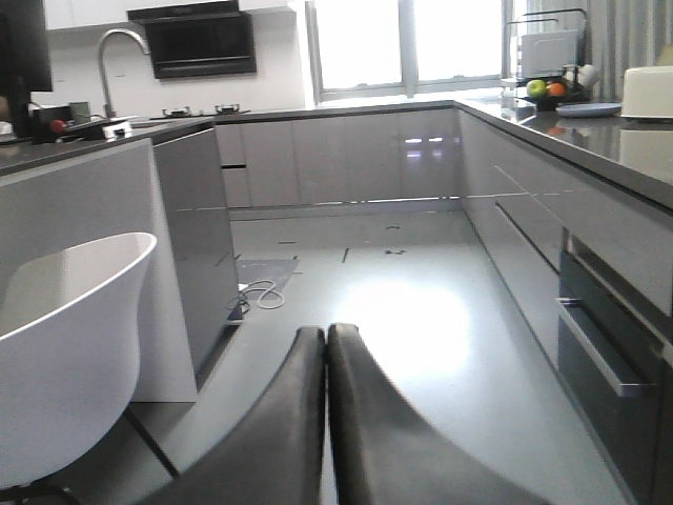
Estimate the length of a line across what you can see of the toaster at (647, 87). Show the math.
Actual size ≈ 14.3 cm
Edges: (647, 66), (647, 118)
Apparent size = 118 − 66 = 52 px
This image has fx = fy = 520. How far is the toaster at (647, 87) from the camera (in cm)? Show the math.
Distance from the camera = focal length × actual size / apparent size = 520 × 14.3 / 52 = 143.0 cm
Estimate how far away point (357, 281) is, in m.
2.722
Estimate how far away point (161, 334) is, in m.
1.728
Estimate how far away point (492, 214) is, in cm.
255.7
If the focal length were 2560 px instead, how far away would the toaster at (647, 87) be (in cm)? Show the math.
Distance from the camera = focal length × actual size / apparent size = 2560 × 14.3 / 52 = 704.0 cm
